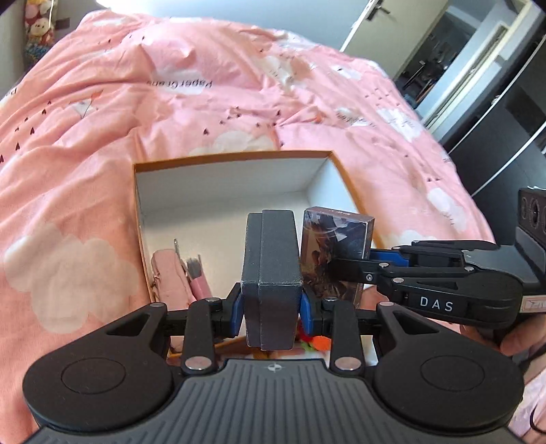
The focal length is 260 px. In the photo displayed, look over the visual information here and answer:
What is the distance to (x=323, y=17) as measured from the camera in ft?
4.87

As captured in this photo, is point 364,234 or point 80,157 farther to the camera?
point 80,157

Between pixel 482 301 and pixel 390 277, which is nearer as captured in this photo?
pixel 482 301

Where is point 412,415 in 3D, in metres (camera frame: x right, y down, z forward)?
(0.031, 0.041, 0.038)

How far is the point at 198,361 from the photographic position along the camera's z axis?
0.06 m

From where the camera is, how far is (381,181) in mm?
442

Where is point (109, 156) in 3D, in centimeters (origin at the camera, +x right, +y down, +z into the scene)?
(-23.8, -10.2, 30.3)

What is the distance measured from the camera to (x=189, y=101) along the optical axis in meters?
0.48

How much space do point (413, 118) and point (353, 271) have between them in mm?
1051

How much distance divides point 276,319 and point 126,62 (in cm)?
65.5

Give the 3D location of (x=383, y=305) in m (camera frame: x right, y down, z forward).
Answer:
(0.043, 0.031, 0.091)

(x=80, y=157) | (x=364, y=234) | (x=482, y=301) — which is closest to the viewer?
(x=482, y=301)

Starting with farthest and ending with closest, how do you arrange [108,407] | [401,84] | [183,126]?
[401,84]
[183,126]
[108,407]

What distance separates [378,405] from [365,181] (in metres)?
0.44

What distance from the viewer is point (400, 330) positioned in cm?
7.0

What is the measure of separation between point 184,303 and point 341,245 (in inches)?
6.33

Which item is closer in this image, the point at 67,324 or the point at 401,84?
the point at 67,324

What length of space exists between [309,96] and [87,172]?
62.2 cm

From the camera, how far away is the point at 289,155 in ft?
1.17

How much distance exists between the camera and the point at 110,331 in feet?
0.22

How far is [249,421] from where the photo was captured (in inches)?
1.60

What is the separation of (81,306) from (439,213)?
581mm

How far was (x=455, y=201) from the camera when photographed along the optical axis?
0.57m
